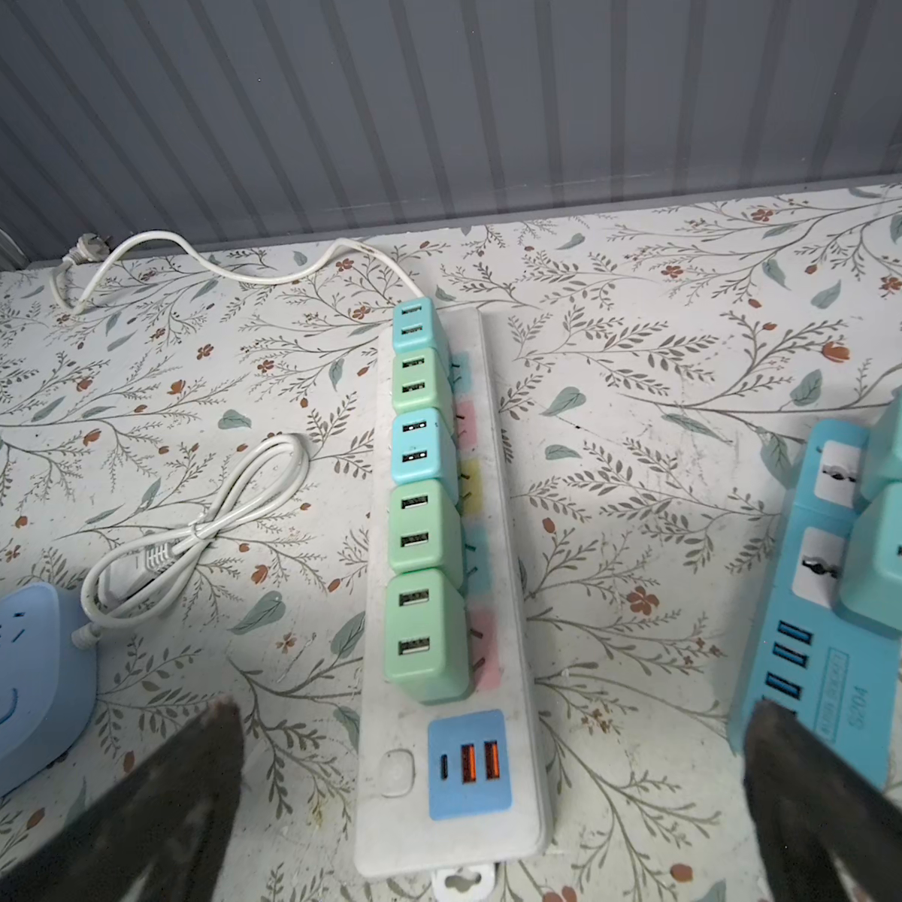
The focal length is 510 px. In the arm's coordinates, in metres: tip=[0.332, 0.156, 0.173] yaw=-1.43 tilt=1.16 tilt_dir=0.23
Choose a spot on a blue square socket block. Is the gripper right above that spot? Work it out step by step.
Blue square socket block: pixel (468, 765)
Where the gripper would land: (559, 812)
Error right in the image ≈ -0.034 m
Error up in the image ≈ 0.014 m
Image right, in the arm's axes = (cos(yaw), sin(yaw)) = (cos(-1.43), sin(-1.43)) = (0.140, -0.990)
Image up, in the arm's axes = (-sin(yaw), cos(yaw)) = (0.990, 0.140)
Move = error right × image right + error up × image up = -0.034 × (0.140, -0.990) + 0.014 × (0.990, 0.140) = (0.009, 0.036) m
Goal = tip + move = (0.332, 0.156) + (0.009, 0.036) = (0.341, 0.192) m
Length of the move = √(0.009² + 0.036²) = 0.037 m
Lined up (within 0.02 m)? 0.037 ≥ 0.02, so no
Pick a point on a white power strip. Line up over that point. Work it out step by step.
White power strip: pixel (403, 843)
Where the gripper would land: (559, 812)
Error right in the image ≈ -0.060 m
Error up in the image ≈ -0.011 m
Image right, in the arm's axes = (cos(yaw), sin(yaw)) = (cos(-1.43), sin(-1.43)) = (0.140, -0.990)
Image up, in the arm's axes = (-sin(yaw), cos(yaw)) = (0.990, 0.140)
Move = error right × image right + error up × image up = -0.060 × (0.140, -0.990) + (-0.011) × (0.990, 0.140) = (-0.019, 0.058) m
Goal = tip + move = (0.332, 0.156) + (-0.019, 0.058) = (0.313, 0.214) m
Length of the move = √((-0.019)² + 0.058²) = 0.061 m
Lined up before moving (within 0.02 m)? 0.061 ≥ 0.02, so no
